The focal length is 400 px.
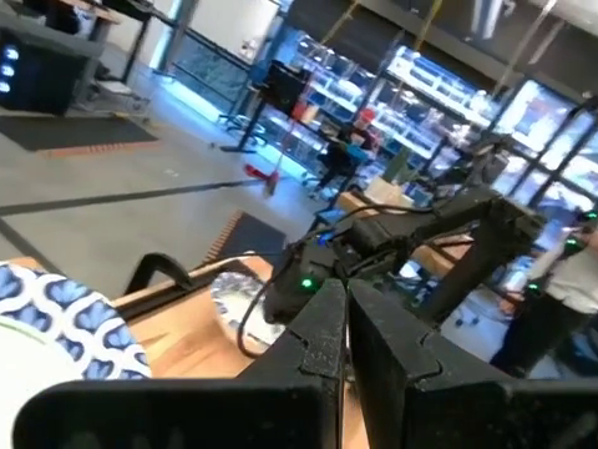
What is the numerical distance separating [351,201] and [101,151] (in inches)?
80.30

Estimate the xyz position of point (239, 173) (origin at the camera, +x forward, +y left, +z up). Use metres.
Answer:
(4.277, 0.621, 0.532)

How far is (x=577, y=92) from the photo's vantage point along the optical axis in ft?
13.589

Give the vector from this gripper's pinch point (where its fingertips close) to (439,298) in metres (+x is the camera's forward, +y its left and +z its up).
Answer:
(0.561, -0.223, -0.104)

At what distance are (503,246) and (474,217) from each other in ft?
0.267

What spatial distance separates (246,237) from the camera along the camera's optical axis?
3082 millimetres

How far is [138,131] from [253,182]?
1211 mm

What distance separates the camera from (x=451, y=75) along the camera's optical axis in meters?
4.423

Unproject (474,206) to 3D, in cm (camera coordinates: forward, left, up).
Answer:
(57.5, -25.3, 2.6)

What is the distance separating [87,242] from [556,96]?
459.5 cm

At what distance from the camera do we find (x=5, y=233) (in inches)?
71.95

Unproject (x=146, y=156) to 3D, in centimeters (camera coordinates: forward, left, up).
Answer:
(342.1, 128.2, 57.1)

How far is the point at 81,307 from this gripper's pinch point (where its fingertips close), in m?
0.246

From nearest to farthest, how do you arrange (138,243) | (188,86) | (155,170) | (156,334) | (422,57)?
(156,334) < (138,243) < (155,170) < (422,57) < (188,86)

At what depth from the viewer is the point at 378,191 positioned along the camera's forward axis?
2377 mm

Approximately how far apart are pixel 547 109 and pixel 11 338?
5052 millimetres

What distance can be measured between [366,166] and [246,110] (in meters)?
1.731

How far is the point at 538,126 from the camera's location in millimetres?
4263

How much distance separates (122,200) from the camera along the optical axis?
2625 mm

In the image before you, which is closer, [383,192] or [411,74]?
[383,192]

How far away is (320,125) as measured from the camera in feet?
14.934

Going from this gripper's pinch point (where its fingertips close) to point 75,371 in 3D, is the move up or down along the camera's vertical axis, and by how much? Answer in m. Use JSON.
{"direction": "down", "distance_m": 0.079}

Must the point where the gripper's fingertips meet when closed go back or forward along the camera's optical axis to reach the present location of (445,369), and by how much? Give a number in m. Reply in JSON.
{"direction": "back", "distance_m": 0.050}

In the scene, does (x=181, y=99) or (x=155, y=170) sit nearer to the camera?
(x=155, y=170)

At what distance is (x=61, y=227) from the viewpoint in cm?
207.4

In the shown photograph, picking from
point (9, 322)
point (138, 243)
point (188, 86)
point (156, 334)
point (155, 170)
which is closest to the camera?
point (9, 322)
